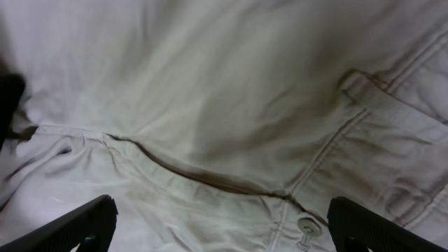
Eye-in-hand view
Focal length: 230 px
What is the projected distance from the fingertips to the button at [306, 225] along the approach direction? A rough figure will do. Only counting the approach direction, the button at [306, 225] is forward of the fingertip plane by 2 in.
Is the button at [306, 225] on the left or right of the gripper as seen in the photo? The side of the gripper that the button at [306, 225] is on is the right.
